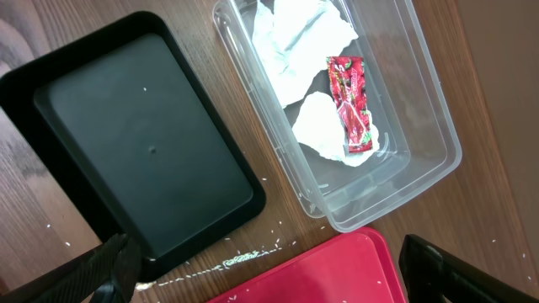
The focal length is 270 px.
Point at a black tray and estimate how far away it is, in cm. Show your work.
Pixel: (135, 134)
Edge pixels: (70, 43), (196, 253)
Apparent span = √((196 − 70)² + (253 − 43)²) = 245 px
Physical span ≈ 28.5 cm
Distance = focal length × physical span / apparent span = 270 × 28.5 / 245 = 31.4 cm
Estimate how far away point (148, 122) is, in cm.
34.1
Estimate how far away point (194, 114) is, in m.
0.352
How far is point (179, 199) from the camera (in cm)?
35.5
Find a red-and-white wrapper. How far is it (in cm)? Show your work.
Pixel: (349, 100)
Edge pixels: (344, 55), (356, 152)
Apparent span = √((356 − 344)² + (152 − 55)²) = 98 px
Physical span ≈ 13.6 cm
Distance = focal length × physical span / apparent span = 270 × 13.6 / 98 = 37.5 cm
